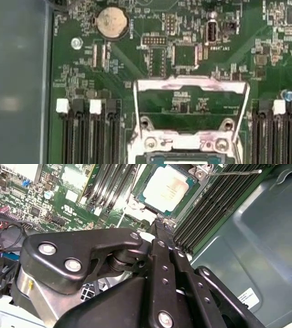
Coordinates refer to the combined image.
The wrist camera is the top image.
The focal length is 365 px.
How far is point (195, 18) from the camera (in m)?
0.244
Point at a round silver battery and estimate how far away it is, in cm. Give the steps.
Position in the image: (112, 23)
Edges: (102, 35), (121, 9)
Size in pixels = √((121 - 102)² + (35 - 9)²) = 32 px
Actual size ≈ 2.1 cm
Depth = focal length × actual size / size in pixels = 365 × 2.1 / 32 = 24.0 cm
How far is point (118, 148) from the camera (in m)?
0.237
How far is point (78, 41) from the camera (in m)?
0.241
